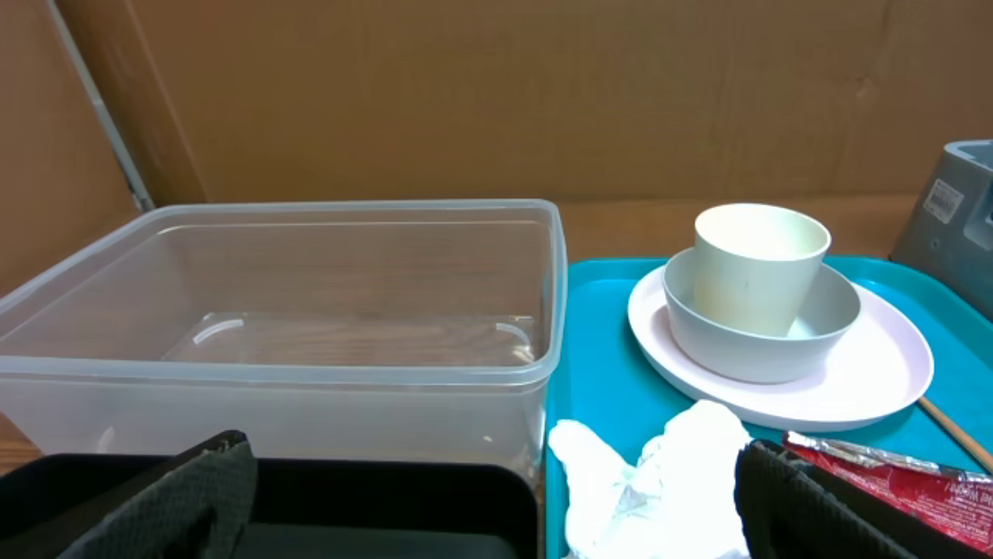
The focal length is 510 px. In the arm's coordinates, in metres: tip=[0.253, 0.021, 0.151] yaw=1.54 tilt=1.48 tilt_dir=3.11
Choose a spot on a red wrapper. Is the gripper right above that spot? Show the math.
Red wrapper: pixel (942, 494)
Going straight down, the gripper lands: below the picture
Offset right in the picture ≈ 0.193 m
Offset up in the picture ≈ 0.077 m
Picture right, in the arm's axes = (cos(yaw), sin(yaw)) = (cos(1.54), sin(1.54)) = (0.031, 1.000)
Picture up, in the arm's axes = (-sin(yaw), cos(yaw)) = (-1.000, 0.031)
Move = offset right × picture right + offset up × picture up = 0.193 × (0.031, 1.000) + 0.077 × (-1.000, 0.031) = (-0.071, 0.195) m
New position = tip + move = (0.253, 0.021) + (-0.071, 0.195) = (0.182, 0.216) m
Length of the move = √((-0.071)² + 0.195²) = 0.208 m
Lined up (within 0.02 m)? 0.208 ≥ 0.02, so no
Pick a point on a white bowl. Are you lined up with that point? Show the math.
White bowl: pixel (753, 357)
Going straight down, the gripper lands: below the picture
Offset right in the picture ≈ 0.148 m
Offset up in the picture ≈ 0.169 m
Picture right, in the arm's axes = (cos(yaw), sin(yaw)) = (cos(1.54), sin(1.54)) = (0.031, 1.000)
Picture up, in the arm's axes = (-sin(yaw), cos(yaw)) = (-1.000, 0.031)
Move = offset right × picture right + offset up × picture up = 0.148 × (0.031, 1.000) + 0.169 × (-1.000, 0.031) = (-0.164, 0.153) m
New position = tip + move = (0.253, 0.021) + (-0.164, 0.153) = (0.089, 0.174) m
Length of the move = √((-0.164)² + 0.153²) = 0.224 m
Lined up (within 0.02 m)? 0.224 ≥ 0.02, so no
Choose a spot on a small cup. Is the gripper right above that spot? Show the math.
Small cup: pixel (764, 243)
Going straight down, the gripper lands: below the picture
Offset right in the picture ≈ 0.168 m
Offset up in the picture ≈ 0.223 m
Picture right, in the arm's axes = (cos(yaw), sin(yaw)) = (cos(1.54), sin(1.54)) = (0.031, 1.000)
Picture up, in the arm's axes = (-sin(yaw), cos(yaw)) = (-1.000, 0.031)
Move = offset right × picture right + offset up × picture up = 0.168 × (0.031, 1.000) + 0.223 × (-1.000, 0.031) = (-0.218, 0.175) m
New position = tip + move = (0.253, 0.021) + (-0.218, 0.175) = (0.035, 0.196) m
Length of the move = √((-0.218)² + 0.175²) = 0.280 m
Lined up (within 0.02 m)? 0.280 ≥ 0.02, so no
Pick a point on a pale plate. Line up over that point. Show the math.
Pale plate: pixel (871, 379)
Going straight down, the gripper lands: below the picture
Offset right in the picture ≈ 0.222 m
Offset up in the picture ≈ 0.165 m
Picture right, in the arm's axes = (cos(yaw), sin(yaw)) = (cos(1.54), sin(1.54)) = (0.031, 1.000)
Picture up, in the arm's axes = (-sin(yaw), cos(yaw)) = (-1.000, 0.031)
Move = offset right × picture right + offset up × picture up = 0.222 × (0.031, 1.000) + 0.165 × (-1.000, 0.031) = (-0.158, 0.227) m
New position = tip + move = (0.253, 0.021) + (-0.158, 0.227) = (0.095, 0.248) m
Length of the move = √((-0.158)² + 0.227²) = 0.277 m
Lined up before moving (within 0.02 m)? 0.277 ≥ 0.02, so no
